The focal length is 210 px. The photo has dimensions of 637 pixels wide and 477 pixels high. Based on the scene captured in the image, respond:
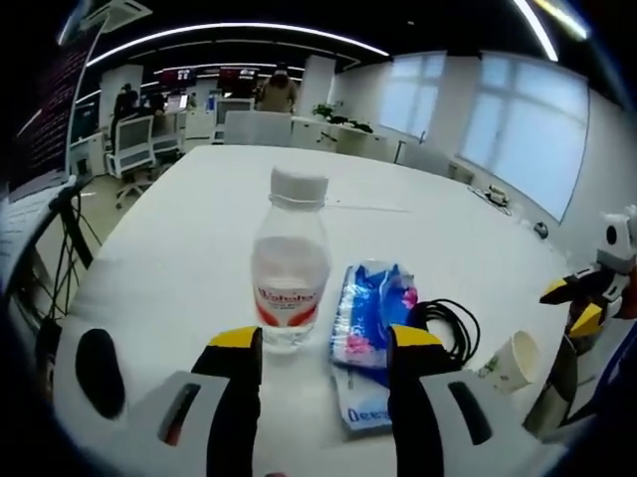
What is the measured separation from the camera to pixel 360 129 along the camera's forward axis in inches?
123.74

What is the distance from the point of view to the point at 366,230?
0.424 meters

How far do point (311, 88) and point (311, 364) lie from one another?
20.532ft

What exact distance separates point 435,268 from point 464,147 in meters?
2.737

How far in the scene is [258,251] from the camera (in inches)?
4.66

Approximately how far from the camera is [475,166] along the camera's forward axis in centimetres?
204.9

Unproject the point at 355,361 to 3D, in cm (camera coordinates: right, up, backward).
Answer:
(2.8, -11.5, -16.8)

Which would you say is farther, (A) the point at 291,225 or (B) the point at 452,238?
(B) the point at 452,238

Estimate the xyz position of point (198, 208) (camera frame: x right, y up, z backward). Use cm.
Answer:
(-25.7, 5.9, -37.0)

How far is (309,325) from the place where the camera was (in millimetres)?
158

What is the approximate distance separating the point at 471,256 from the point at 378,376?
40.9 cm

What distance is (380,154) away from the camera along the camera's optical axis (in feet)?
10.496

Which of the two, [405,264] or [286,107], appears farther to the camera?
[286,107]

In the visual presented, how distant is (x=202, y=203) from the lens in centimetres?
38.9

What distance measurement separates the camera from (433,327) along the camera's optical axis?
0.241 meters

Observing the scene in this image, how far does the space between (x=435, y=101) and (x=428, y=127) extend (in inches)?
18.88

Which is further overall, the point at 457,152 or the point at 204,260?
the point at 457,152

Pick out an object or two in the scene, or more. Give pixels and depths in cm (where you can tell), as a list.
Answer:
- blue snack packet (373, 305): 22.1 cm
- white table (199, 220): 33.8 cm
- tipped paper cup (511, 360)
- clear water bottle (291, 263)
- coiled black cable (444, 325)
